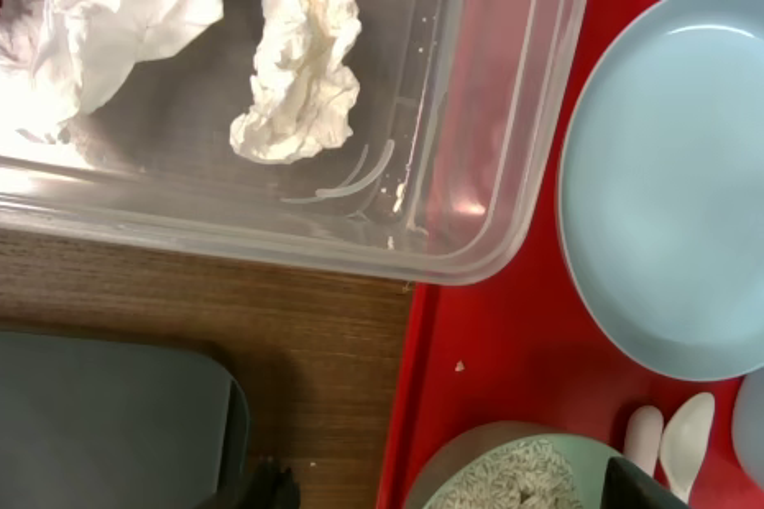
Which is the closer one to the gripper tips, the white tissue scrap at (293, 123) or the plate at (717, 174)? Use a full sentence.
The hand is nearer to either the white tissue scrap at (293, 123) or the plate at (717, 174), and that one is the white tissue scrap.

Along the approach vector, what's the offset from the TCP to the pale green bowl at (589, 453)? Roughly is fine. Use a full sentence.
For the fingertips to be even with the pale green bowl, the arm must advance 11 cm.

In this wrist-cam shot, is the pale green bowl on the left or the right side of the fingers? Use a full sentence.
To reach the pale green bowl, the hand has to go right.

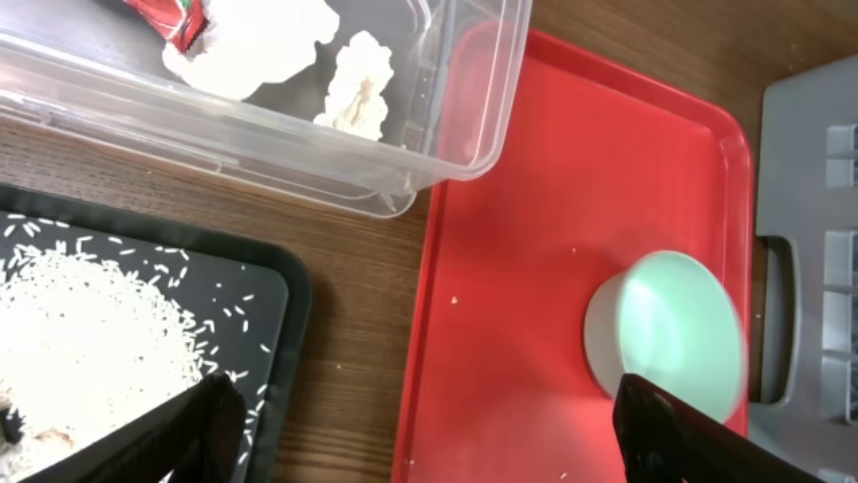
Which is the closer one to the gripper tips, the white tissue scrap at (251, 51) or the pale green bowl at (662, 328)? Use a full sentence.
The hand is nearer to either the white tissue scrap at (251, 51) or the pale green bowl, and that one is the white tissue scrap.

